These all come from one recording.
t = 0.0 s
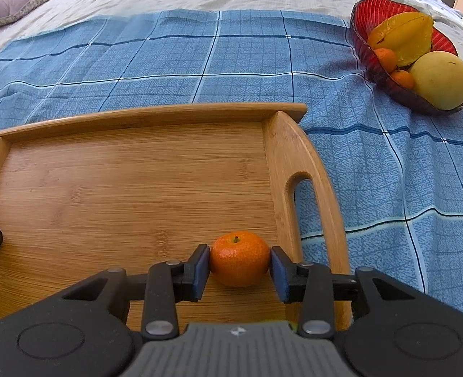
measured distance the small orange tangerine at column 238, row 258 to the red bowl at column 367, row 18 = 38.4 centimetres
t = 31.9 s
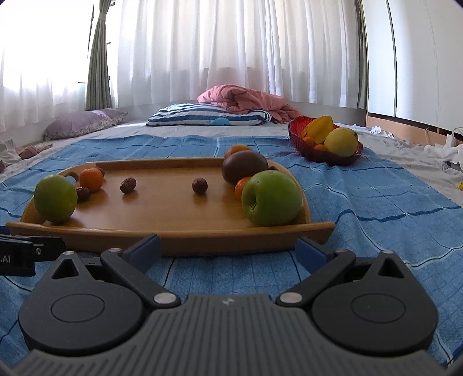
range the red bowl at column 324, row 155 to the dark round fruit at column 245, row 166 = 27.9 centimetres
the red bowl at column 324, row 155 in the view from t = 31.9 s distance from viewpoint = 47.2 centimetres
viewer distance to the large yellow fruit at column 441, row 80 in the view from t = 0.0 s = 23.3 centimetres
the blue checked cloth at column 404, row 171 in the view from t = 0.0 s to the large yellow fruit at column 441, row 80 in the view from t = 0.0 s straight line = 15.0 centimetres
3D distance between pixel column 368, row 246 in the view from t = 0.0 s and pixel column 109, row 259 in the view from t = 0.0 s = 19.4 centimetres
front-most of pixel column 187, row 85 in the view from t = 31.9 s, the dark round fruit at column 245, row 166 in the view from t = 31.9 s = The dark round fruit at column 245, row 166 in the view from t = 31.9 s
